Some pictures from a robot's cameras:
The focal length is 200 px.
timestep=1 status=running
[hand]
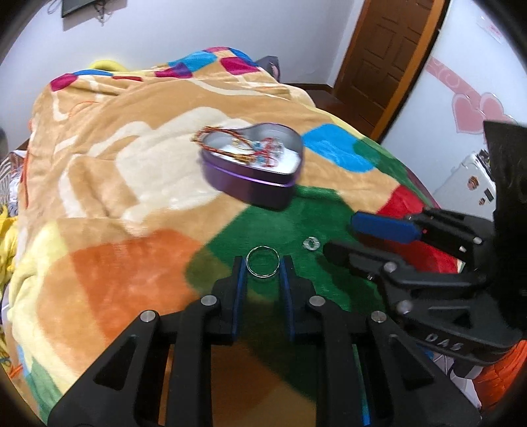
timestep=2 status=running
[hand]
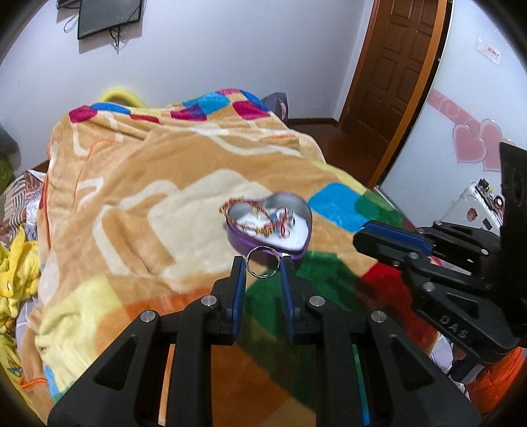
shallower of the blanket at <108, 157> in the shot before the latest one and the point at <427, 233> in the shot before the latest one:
point at <427, 233> in the shot before the latest one
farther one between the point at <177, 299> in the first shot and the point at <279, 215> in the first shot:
point at <279, 215> in the first shot
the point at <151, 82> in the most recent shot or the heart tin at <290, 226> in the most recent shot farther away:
point at <151, 82> in the most recent shot
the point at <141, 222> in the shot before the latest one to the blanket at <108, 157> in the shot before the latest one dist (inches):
5
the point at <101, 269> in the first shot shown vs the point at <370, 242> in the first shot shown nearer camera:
point at <101, 269> in the first shot shown
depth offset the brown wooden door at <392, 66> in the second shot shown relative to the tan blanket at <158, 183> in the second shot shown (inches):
35
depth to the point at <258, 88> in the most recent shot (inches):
54
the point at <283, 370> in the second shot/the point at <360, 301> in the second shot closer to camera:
point at <283, 370> in the second shot
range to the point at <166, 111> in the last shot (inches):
24
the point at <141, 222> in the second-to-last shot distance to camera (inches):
6
